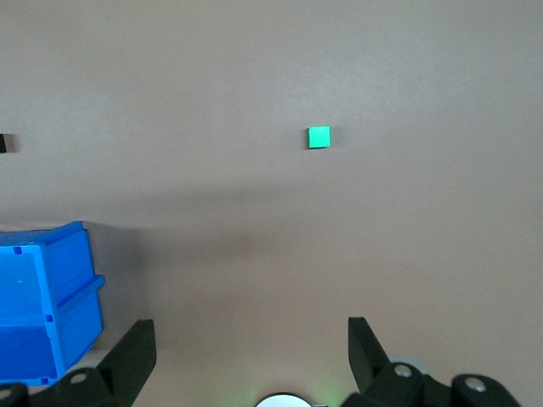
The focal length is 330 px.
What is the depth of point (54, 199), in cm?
63.7
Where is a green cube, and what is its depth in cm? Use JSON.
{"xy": [319, 135], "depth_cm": 55.7}
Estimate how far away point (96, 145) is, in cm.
61.0
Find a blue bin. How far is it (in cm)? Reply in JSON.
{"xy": [49, 284], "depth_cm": 52.1}
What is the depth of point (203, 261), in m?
0.65
